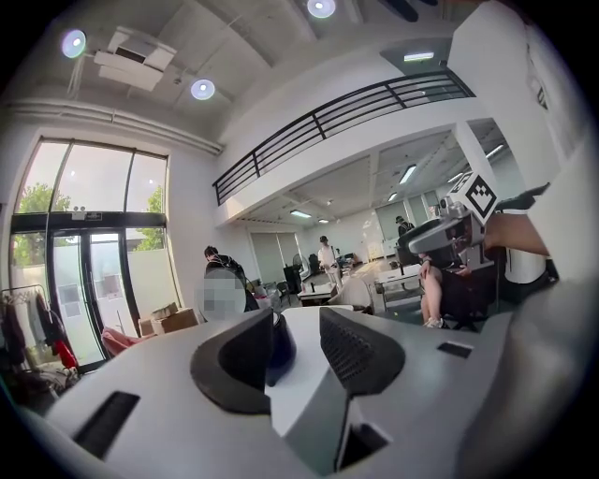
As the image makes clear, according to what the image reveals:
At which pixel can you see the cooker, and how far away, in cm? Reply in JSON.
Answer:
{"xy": [279, 347], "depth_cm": 44.9}

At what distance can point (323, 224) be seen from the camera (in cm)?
609.9

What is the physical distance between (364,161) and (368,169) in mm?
426

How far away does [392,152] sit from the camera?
217.8cm

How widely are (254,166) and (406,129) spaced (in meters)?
2.92

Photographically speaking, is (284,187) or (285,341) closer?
(285,341)

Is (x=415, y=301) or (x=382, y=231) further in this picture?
(x=382, y=231)

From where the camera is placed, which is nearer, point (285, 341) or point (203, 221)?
point (285, 341)

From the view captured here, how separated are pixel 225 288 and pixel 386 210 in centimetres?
601.5

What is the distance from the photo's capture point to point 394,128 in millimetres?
1453

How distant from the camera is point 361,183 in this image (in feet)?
11.21

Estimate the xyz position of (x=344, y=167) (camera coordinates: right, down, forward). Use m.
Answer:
(0.992, -1.435, 2.561)

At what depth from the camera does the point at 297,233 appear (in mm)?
6119

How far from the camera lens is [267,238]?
16.724 ft

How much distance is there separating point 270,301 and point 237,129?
4.55 meters

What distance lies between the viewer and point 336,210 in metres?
5.42

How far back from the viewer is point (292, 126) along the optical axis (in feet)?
7.80

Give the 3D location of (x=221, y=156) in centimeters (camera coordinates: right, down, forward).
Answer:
(-220.6, -247.5, 357.6)
